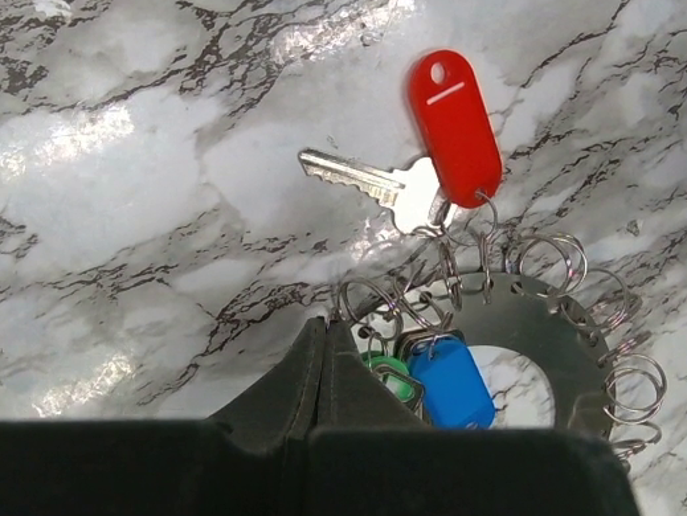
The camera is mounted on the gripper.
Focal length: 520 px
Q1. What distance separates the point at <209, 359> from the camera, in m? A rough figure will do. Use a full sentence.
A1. The point at <209, 359> lies at roughly 0.16 meters from the camera.

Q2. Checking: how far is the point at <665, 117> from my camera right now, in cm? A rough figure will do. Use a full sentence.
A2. Seen from the camera, the point at <665, 117> lies at a depth of 18 centimeters.

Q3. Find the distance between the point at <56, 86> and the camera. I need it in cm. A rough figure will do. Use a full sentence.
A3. The distance from the camera to the point at <56, 86> is 13 centimeters.

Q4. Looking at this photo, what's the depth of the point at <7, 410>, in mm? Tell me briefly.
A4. The depth of the point at <7, 410> is 146 millimeters.

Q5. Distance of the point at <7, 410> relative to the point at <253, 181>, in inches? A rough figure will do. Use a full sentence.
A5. In the real scene, the point at <253, 181> and the point at <7, 410> are separated by 4 inches, point to point.

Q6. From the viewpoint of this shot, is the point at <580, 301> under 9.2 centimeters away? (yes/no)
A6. no

